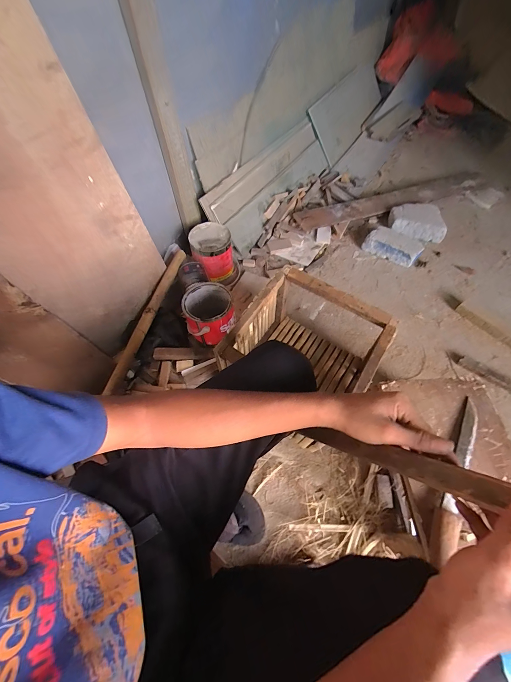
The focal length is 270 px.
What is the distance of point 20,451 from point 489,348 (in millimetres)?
1154

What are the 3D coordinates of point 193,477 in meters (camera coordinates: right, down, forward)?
(-0.090, 0.197, 0.390)

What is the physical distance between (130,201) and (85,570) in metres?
0.81

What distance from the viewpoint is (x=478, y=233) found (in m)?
1.19

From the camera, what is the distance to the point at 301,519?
0.66 metres

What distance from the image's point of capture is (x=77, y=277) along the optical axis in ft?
2.35

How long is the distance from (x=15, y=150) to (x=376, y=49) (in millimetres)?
2323

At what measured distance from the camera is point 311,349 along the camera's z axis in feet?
2.80

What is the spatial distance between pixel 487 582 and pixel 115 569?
0.34 metres

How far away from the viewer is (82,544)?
28.0 centimetres

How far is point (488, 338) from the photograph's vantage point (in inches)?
34.97

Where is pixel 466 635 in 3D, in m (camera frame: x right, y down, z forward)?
(0.161, 0.224, 0.205)

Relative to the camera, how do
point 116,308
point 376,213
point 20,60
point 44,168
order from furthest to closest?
point 376,213 > point 116,308 > point 44,168 > point 20,60

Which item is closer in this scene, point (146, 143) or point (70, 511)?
point (70, 511)

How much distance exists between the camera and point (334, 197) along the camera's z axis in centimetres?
129.1

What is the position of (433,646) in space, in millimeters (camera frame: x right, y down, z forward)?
(140, 239, 211)

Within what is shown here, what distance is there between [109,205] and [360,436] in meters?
0.81

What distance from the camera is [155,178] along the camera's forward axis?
1002 millimetres

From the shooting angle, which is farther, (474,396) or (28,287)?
(28,287)

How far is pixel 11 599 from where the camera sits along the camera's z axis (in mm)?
192

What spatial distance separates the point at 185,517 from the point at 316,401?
259 millimetres

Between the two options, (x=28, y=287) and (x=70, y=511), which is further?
(x=28, y=287)

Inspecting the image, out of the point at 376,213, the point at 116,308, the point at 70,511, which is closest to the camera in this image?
the point at 70,511
